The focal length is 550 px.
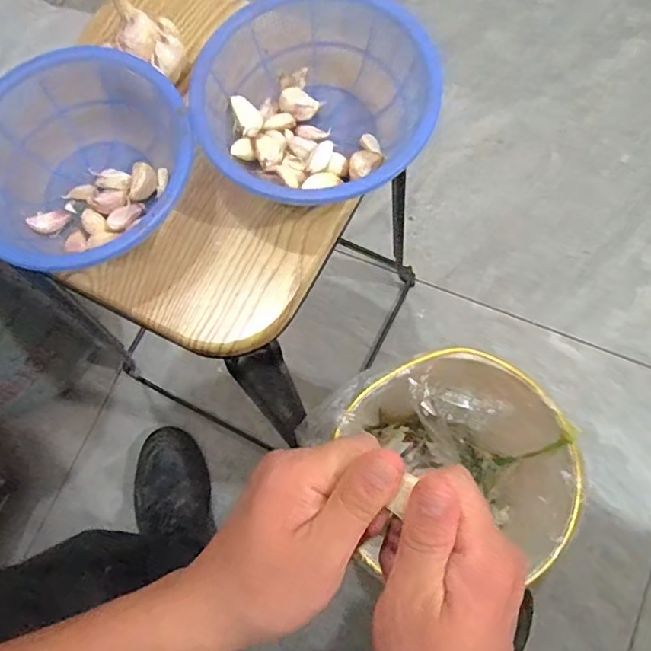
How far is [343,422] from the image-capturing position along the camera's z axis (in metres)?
0.534

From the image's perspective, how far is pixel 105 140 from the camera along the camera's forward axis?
42.6 cm

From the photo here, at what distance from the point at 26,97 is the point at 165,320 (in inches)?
7.36

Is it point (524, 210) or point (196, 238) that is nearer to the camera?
point (196, 238)

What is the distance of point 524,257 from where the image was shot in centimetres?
88.0

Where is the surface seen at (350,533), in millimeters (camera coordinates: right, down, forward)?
(11, 91, 235)

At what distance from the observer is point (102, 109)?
0.427 meters

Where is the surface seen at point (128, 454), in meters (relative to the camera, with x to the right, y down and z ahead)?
(-0.294, 0.193, 0.790)

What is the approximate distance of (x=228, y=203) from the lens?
407 mm

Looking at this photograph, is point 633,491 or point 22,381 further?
point 633,491

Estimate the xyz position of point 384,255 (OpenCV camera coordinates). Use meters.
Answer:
(0.093, -0.109, 0.892)

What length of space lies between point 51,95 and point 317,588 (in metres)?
0.384

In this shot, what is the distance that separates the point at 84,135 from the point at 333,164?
0.650ft

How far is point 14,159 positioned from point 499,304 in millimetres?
679

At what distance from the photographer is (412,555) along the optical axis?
0.233 m

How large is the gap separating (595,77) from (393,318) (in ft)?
1.896

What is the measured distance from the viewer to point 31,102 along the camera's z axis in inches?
15.56

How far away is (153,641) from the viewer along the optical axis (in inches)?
9.01

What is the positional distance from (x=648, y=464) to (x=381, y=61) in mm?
678

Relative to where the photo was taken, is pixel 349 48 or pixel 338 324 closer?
pixel 349 48

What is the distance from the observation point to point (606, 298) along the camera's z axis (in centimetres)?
85.1

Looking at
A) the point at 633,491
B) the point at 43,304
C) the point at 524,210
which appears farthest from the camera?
the point at 524,210

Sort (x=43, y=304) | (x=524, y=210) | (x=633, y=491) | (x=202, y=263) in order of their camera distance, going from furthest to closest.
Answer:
(x=524, y=210)
(x=633, y=491)
(x=43, y=304)
(x=202, y=263)
